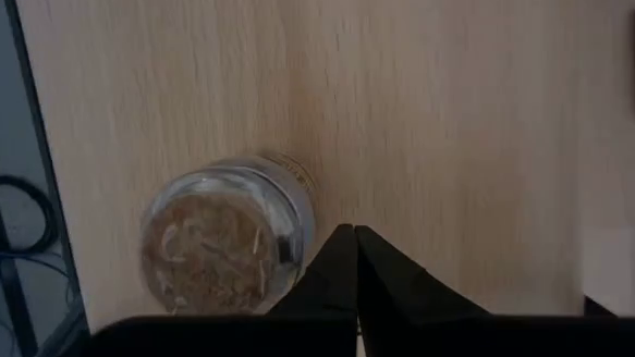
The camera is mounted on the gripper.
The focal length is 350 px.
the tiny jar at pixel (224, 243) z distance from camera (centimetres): 10
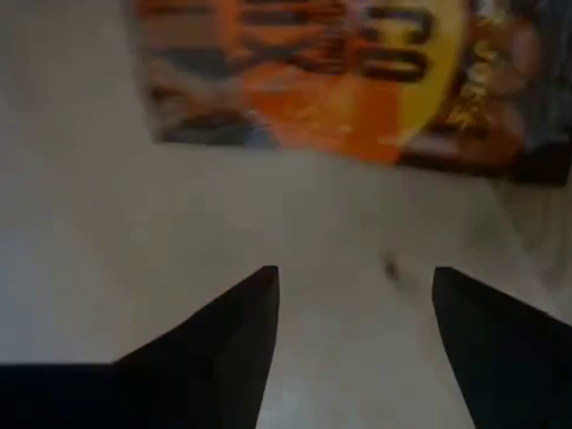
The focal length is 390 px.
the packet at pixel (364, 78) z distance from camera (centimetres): 11
